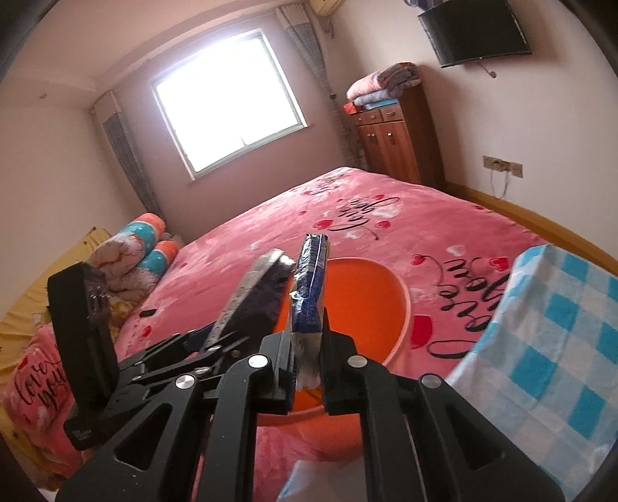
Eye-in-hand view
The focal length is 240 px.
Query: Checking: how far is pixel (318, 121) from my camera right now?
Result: 2358 mm.
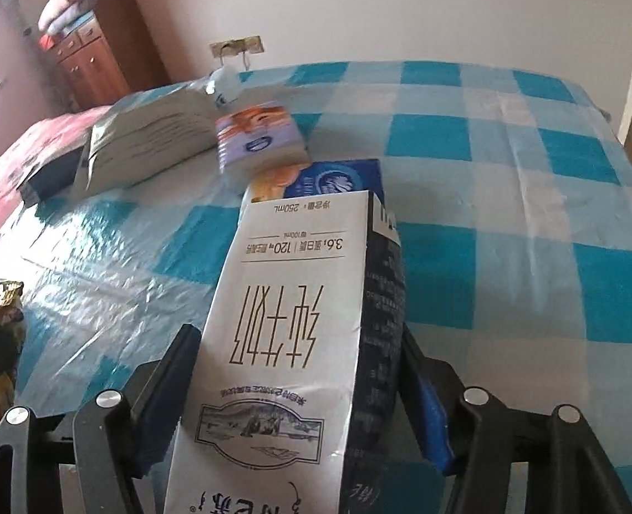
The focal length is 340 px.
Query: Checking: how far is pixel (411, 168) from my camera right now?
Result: 200 mm.
